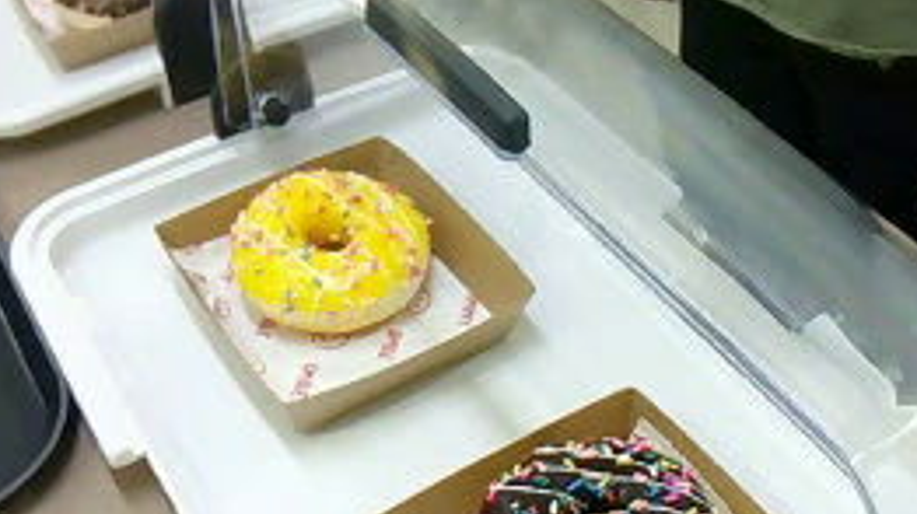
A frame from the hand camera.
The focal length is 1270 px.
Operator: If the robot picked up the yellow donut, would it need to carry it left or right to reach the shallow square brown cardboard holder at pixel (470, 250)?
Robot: right
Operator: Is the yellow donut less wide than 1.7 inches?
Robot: no
